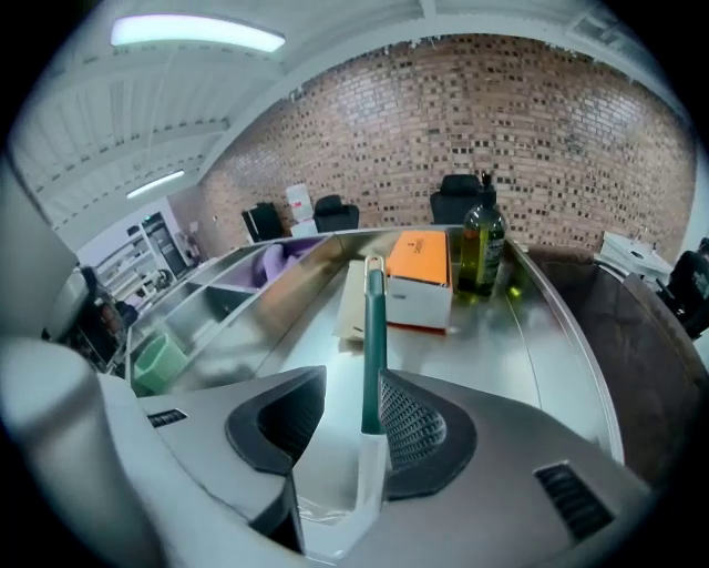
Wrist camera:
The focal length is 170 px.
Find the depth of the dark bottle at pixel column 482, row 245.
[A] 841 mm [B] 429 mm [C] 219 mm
[C]
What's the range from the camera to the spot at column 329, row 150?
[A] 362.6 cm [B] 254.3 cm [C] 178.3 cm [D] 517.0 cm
[C]
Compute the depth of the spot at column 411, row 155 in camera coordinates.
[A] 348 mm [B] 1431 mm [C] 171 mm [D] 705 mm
[B]
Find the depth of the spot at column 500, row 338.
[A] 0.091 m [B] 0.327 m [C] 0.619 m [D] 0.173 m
[D]
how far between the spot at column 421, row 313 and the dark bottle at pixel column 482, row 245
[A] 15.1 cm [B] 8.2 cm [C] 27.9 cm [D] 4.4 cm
[A]
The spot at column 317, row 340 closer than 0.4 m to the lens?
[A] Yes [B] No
[A]
